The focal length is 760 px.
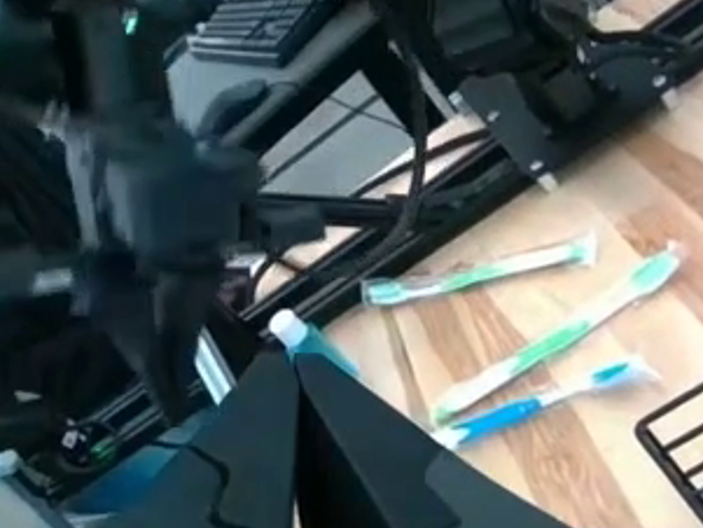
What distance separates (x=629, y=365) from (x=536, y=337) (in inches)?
3.15

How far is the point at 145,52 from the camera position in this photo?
348mm

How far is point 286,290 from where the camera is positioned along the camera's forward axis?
0.756 m

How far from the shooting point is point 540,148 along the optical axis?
2.157 ft

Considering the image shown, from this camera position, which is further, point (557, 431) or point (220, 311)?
point (220, 311)

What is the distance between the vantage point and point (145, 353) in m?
0.352

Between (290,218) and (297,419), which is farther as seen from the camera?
(290,218)

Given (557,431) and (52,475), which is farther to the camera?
(52,475)

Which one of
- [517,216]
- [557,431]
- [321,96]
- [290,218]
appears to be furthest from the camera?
[321,96]

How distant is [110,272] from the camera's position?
338mm

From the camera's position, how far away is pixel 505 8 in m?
0.560

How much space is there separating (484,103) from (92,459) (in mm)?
535

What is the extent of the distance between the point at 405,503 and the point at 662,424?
1.420 ft

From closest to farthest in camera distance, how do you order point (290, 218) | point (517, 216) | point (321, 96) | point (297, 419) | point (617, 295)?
point (297, 419), point (290, 218), point (617, 295), point (517, 216), point (321, 96)

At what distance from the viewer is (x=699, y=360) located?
0.473 metres

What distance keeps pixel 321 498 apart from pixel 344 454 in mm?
13

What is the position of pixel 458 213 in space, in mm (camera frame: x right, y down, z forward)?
(89, -43, 676)

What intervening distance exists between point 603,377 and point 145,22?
338mm

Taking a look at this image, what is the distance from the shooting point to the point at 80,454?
0.775 metres

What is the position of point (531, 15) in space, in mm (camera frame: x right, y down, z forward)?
(127, -180, 576)

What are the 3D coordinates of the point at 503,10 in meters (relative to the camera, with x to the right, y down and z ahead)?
(0.105, -0.180, 0.561)

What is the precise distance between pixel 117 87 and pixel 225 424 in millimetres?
291

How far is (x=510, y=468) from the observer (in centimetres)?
49.8
